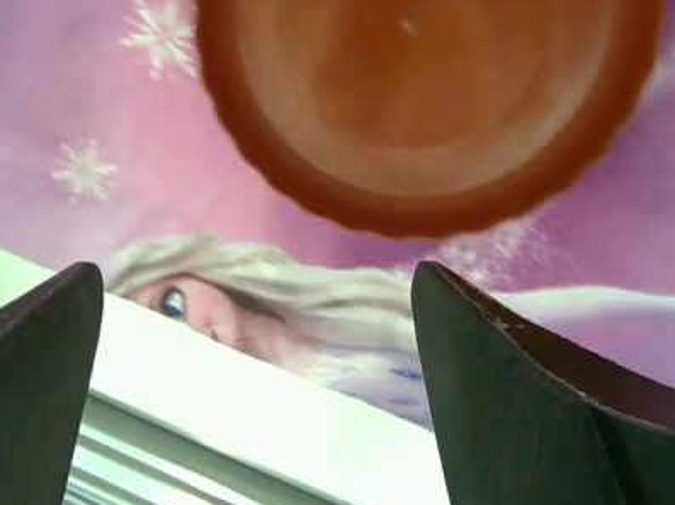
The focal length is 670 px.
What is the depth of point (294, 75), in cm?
28.7
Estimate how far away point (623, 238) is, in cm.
28.0
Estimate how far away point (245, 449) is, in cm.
38.9
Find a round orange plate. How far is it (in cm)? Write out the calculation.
Pixel: (429, 0)
Edges: (198, 3), (663, 3)
Apparent span = 663 - 198 = 465 px
Actual span ≈ 17.5 cm
Depth = focal length * actual span / apparent span = 670 * 17.5 / 465 = 25.2 cm
